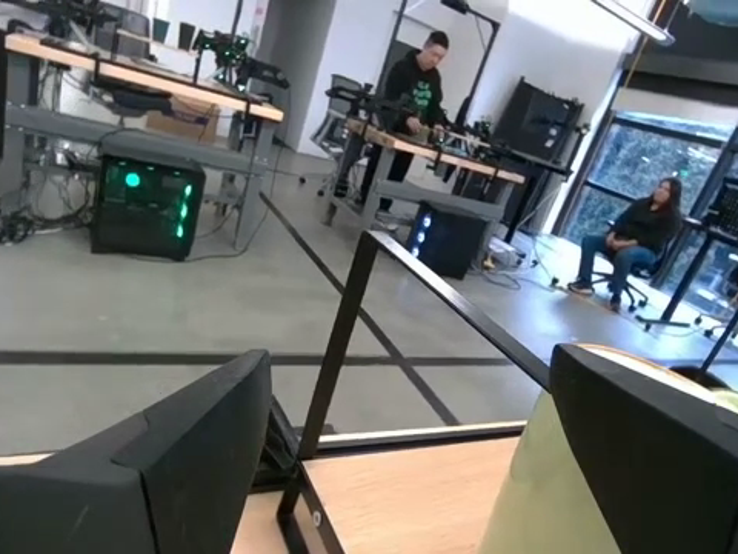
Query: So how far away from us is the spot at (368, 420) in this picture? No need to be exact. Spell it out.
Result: one hundred eighty centimetres
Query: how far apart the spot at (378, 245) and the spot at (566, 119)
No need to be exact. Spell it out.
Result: four hundred four centimetres
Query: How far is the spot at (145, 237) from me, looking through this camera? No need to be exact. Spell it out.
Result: two hundred thirty-nine centimetres
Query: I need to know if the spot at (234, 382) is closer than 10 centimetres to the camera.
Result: yes
